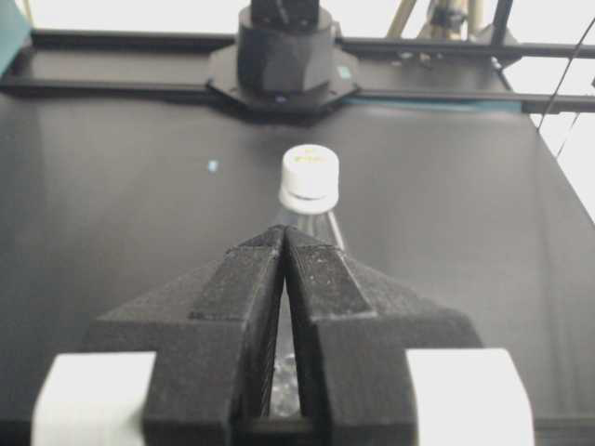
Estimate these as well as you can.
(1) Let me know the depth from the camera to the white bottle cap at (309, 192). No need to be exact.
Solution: Depth: 0.31 m.
